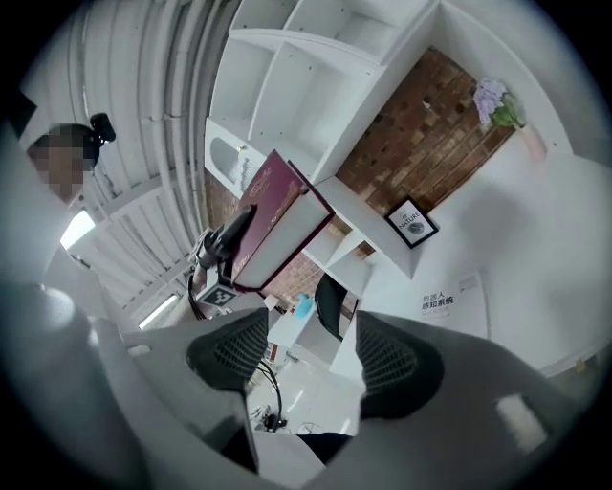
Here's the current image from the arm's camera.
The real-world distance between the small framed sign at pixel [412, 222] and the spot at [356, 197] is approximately 27 cm.
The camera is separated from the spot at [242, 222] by 22 cm.
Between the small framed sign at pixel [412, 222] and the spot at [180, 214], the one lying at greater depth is the spot at [180, 214].
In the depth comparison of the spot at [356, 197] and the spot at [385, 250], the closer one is the spot at [385, 250].
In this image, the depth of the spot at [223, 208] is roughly 149 cm.
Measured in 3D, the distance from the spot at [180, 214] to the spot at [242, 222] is 185 cm.
